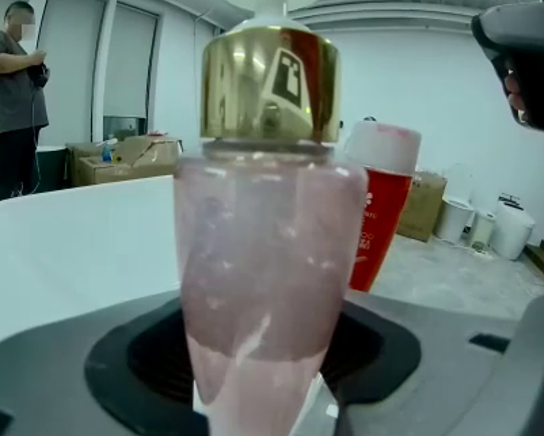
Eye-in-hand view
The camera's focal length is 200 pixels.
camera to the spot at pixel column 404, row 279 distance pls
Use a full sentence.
Along the camera's viewing axis, the spot at pixel column 404, row 279 is 137 centimetres out.
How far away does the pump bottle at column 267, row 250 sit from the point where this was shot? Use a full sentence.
In camera coordinates, the pump bottle at column 267, row 250 has a depth of 6 centimetres.
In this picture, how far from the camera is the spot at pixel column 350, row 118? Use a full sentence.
The range from the camera to the spot at pixel column 350, row 118 is 271 centimetres.
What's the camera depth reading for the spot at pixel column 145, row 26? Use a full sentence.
The camera's distance to the spot at pixel column 145, row 26 comes out to 195 centimetres.
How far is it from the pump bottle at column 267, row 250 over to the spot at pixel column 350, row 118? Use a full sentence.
Measured in 3D, the distance from the pump bottle at column 267, row 250 to the spot at pixel column 350, row 118 is 323 centimetres.
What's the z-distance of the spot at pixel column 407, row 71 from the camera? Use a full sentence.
The distance between the lens and the spot at pixel column 407, row 71 is 212 centimetres.
